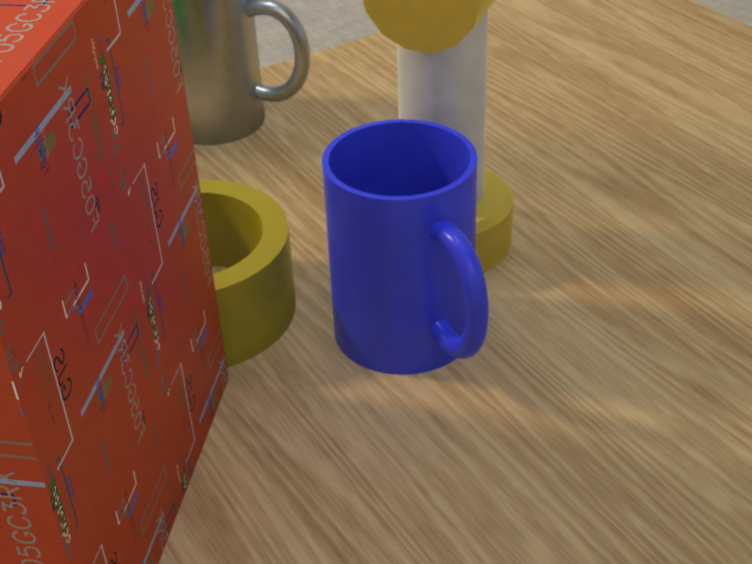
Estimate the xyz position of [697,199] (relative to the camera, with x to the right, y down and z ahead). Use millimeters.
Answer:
(187, -48, 666)

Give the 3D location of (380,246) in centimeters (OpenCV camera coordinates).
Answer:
(0.2, -1.6, 50.9)

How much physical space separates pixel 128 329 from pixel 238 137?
342mm

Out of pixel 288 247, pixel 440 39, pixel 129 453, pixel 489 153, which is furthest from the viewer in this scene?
pixel 489 153

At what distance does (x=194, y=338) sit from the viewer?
1.624ft

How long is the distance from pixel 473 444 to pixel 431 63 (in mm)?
181

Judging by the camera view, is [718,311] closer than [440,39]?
No

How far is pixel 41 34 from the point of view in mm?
339

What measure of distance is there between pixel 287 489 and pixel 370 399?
0.216ft

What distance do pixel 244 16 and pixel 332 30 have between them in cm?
176.4

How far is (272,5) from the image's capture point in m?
0.696

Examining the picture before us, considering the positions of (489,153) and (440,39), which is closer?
(440,39)

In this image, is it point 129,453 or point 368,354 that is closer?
point 129,453

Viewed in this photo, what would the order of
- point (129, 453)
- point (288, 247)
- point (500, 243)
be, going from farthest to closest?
point (500, 243), point (288, 247), point (129, 453)

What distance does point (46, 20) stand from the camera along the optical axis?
346 millimetres

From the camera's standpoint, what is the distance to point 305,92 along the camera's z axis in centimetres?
78.7

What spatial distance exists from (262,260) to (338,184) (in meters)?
0.068

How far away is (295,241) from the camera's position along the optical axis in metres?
0.646

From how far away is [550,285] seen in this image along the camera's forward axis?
0.606 m

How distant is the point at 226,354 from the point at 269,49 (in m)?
1.884

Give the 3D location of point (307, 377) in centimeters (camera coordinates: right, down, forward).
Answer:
(-3.3, 4.6, 55.5)

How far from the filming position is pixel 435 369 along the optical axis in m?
0.556

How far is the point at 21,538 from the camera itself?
0.370m
